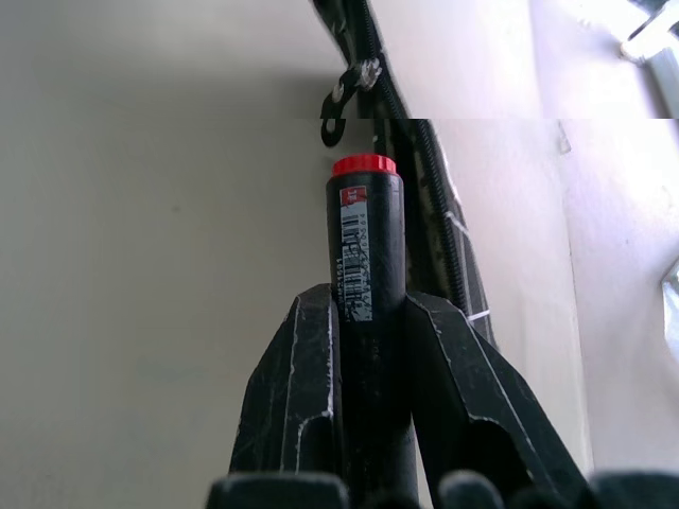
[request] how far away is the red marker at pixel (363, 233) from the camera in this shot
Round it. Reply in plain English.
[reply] Somewhere near 0.09 m.
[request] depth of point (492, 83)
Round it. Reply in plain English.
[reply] Close to 0.34 m.
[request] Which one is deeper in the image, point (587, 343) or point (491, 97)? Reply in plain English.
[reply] Point (491, 97), by depth.
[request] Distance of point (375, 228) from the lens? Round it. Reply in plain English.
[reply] About 0.09 m from the camera.
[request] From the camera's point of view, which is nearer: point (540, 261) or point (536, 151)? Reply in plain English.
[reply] point (540, 261)
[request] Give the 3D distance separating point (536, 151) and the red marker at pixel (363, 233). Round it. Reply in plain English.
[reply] My estimate is 0.30 m.
